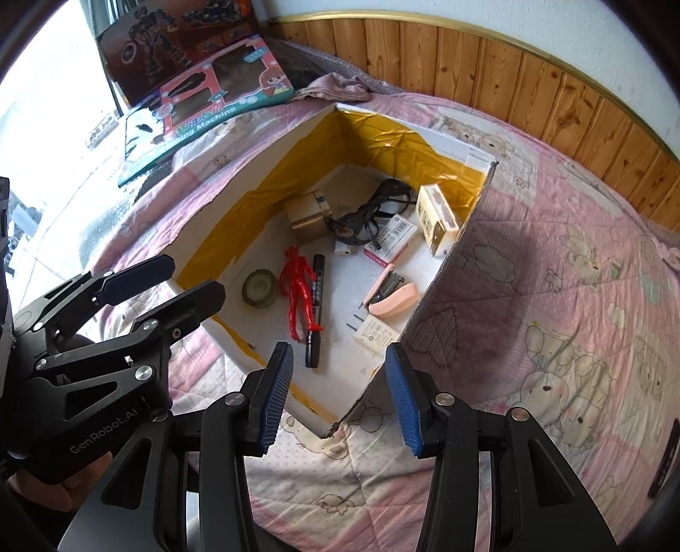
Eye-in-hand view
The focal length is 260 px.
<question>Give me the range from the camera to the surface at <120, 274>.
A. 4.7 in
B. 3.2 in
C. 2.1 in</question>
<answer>A.</answer>
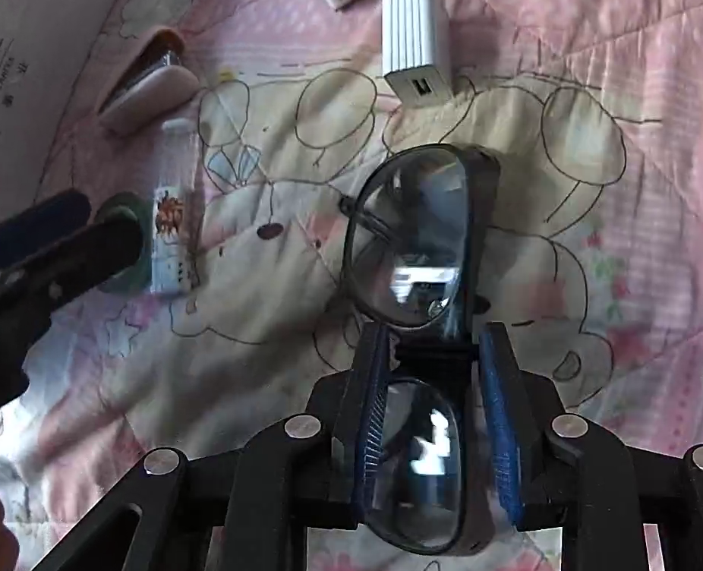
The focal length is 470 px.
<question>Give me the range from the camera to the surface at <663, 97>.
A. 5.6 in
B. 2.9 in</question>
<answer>A.</answer>
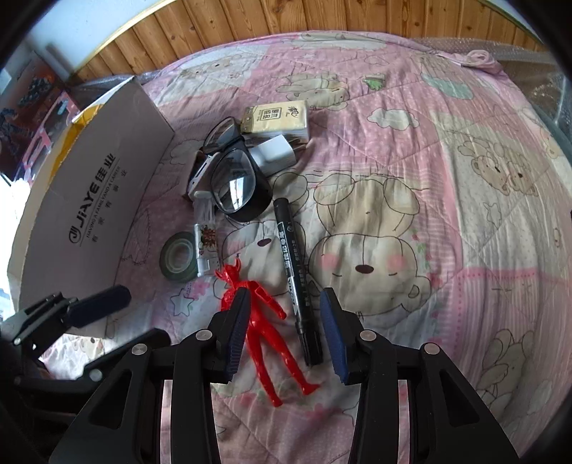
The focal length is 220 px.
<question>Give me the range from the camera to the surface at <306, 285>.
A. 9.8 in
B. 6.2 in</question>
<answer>B.</answer>
